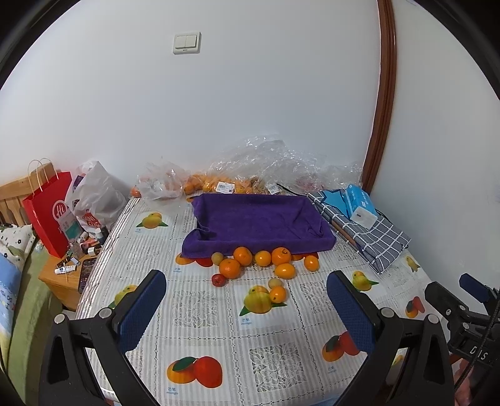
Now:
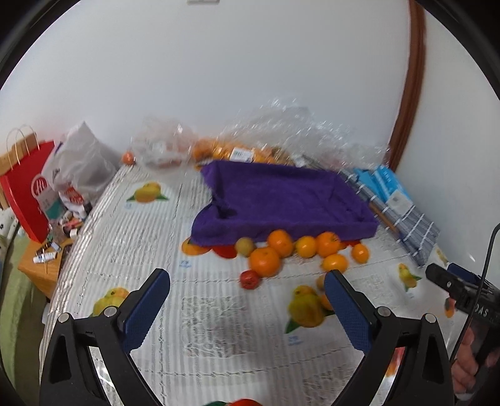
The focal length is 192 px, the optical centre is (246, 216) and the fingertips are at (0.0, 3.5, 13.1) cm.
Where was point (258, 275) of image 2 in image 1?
[225, 277]
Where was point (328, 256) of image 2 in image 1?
[279, 265]
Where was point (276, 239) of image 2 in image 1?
[238, 252]
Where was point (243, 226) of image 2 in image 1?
[217, 244]
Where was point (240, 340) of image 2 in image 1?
[208, 317]
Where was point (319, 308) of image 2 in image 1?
[268, 301]
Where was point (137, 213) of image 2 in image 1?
[145, 235]
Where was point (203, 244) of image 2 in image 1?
[190, 257]
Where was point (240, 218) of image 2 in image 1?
[218, 239]
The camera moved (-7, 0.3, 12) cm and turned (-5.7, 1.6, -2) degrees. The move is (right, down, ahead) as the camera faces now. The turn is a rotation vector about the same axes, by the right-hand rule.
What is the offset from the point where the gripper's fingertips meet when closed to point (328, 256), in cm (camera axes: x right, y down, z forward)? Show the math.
Match in image 1: (279, 265)
Lens distortion: too large to triangulate
Depth ≈ 26.8 cm
Right of the camera ≈ 12.4 cm
Down from the camera ≈ 6.0 cm
From the fingertips = (right, down, depth) − fingertips = (12.4, 6.0, 26.8) − (0.0, 3.5, 13.1) = (12.4, 2.5, 13.7) cm
Would the fingertips close on that exact spot? no
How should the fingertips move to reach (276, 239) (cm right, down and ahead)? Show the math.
Match in image 1: (238, 252)
Lens distortion: small
Without the rotation = (238, 252) rotated by (5.7, -1.6, 2) degrees = (232, 232)
Parallax in x = 232 − 276 = -44 px
Pixels from centre = 232 − 246 = -14 px
Depth = (focal length × move right − pixels from centre × move ahead) / parallax = (192 × (-7) − (-14) × 12) / (-44) = (-1344 − (-168)) / (-44) = -1176 / (-44) = 26.7 cm
Right of the camera = (x − centre x) × depth / focal length = (276 − 246) × 26.7 / 192 = 4.2 cm
Down from the camera = (y − centre y) × depth / focal length = (239 − 216) × 26.7 / 192 = 3.2 cm
From the fingertips = (right, down, depth) − fingertips = (4.2, 3.2, 26.7) − (0.0, 3.5, 13.1) = (4.2, -0.3, 13.6) cm
Would the fingertips close on that exact spot? no
